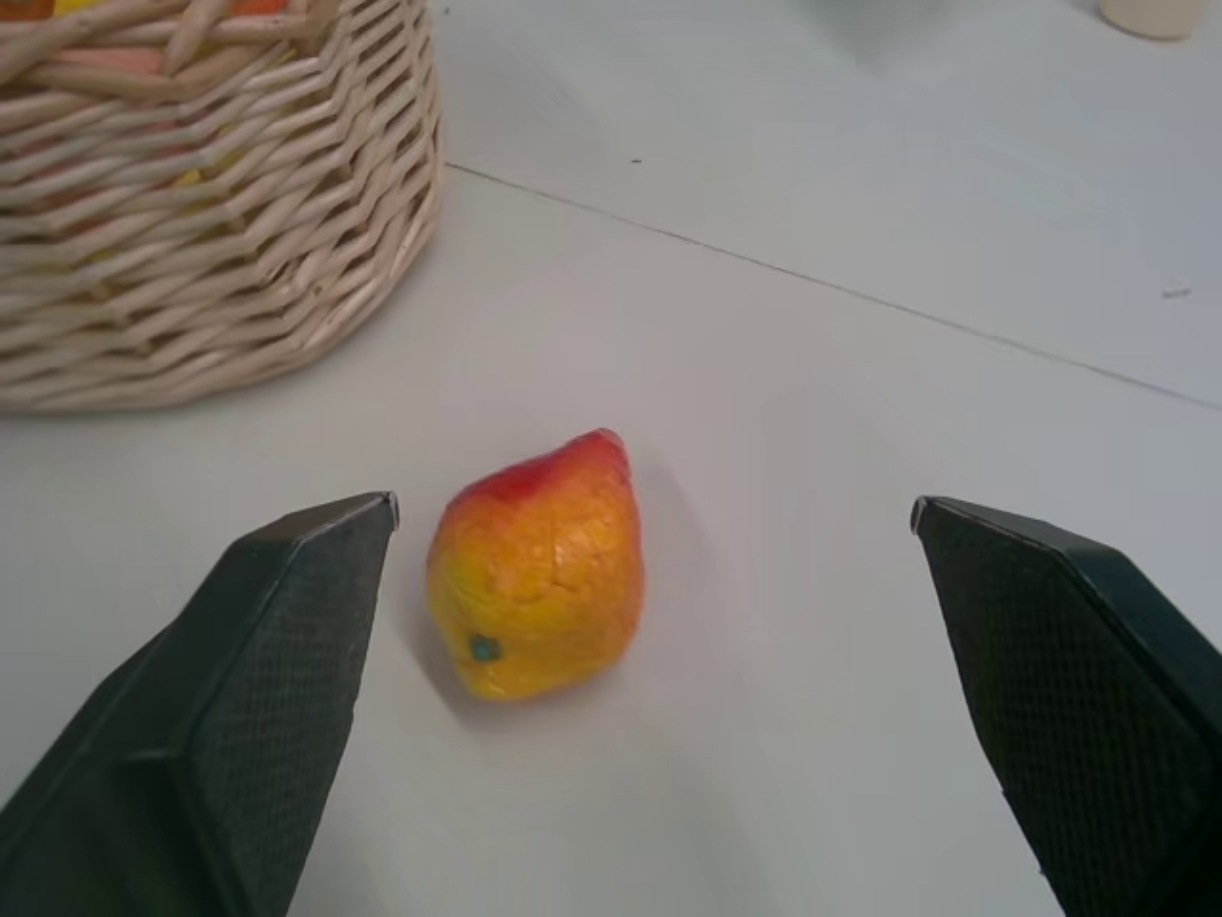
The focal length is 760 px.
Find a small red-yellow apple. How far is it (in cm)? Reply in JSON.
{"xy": [537, 570], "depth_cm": 15.2}
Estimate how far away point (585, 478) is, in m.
0.164
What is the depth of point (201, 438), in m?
0.213
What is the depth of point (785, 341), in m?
0.260
